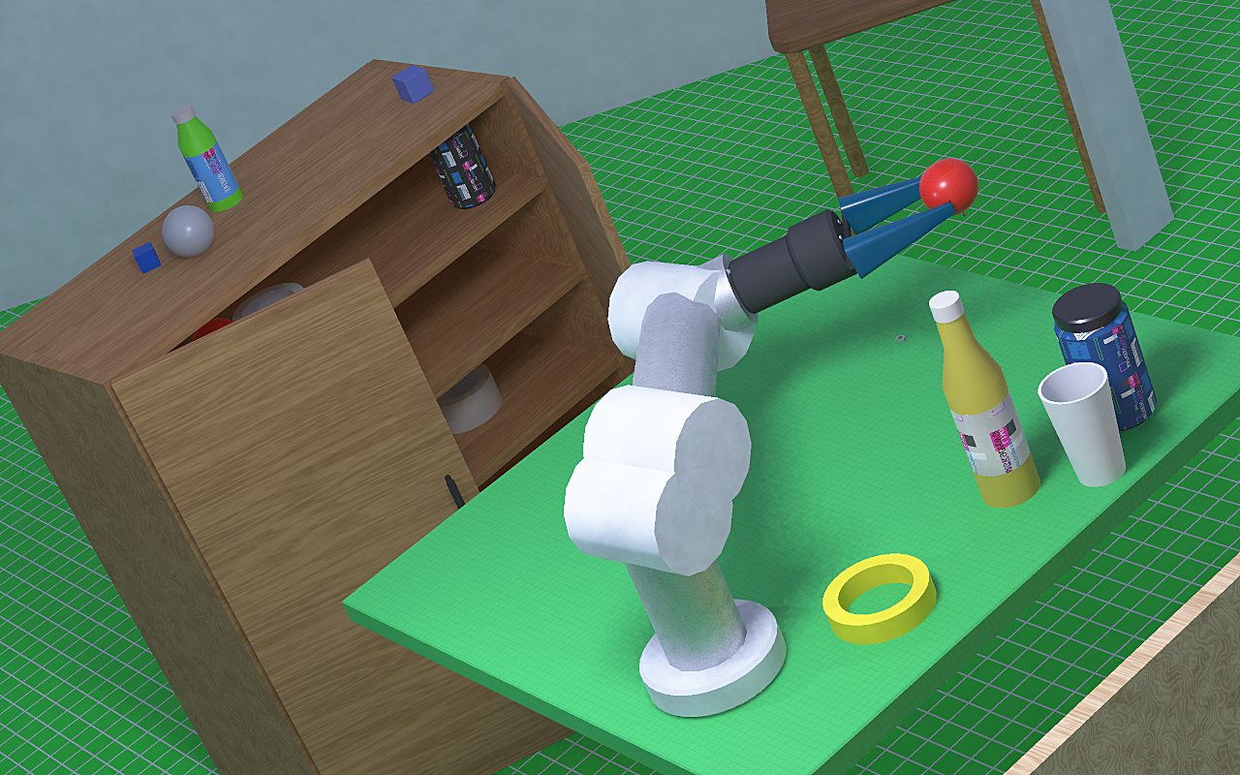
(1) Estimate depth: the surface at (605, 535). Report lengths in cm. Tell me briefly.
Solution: 263 cm, roughly.
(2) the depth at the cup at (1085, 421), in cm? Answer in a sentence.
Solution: The depth is 273 cm.
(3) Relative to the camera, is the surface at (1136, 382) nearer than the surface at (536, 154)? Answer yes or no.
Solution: Yes
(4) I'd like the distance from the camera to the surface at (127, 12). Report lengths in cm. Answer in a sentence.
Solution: Its depth is about 539 cm.
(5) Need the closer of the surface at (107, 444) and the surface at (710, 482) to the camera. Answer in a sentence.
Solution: I'd say the surface at (710, 482).
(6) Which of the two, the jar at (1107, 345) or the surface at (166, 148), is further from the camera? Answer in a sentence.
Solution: I think the surface at (166, 148).
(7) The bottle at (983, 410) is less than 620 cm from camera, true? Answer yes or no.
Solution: Yes
